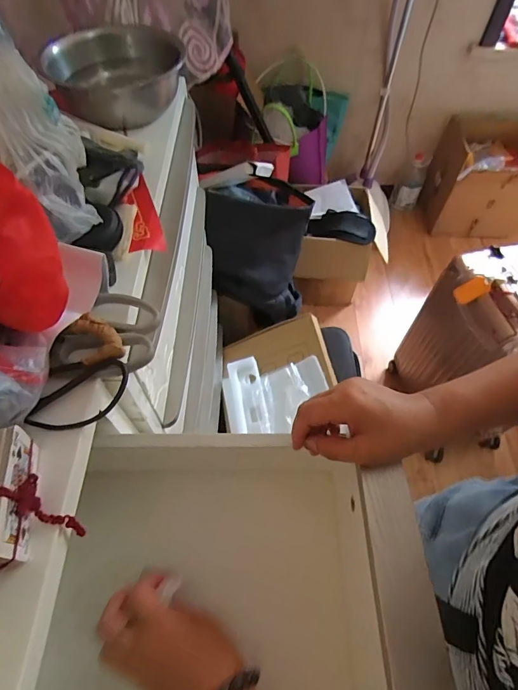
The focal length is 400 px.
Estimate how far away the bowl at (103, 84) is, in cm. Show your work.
Edges: (40, 63), (183, 63)
True size ≈ 21.7 cm
Apparent size = 183 − 40 = 143 px
Depth = focal length × true size / apparent size = 400 × 21.7 / 143 = 60.7 cm
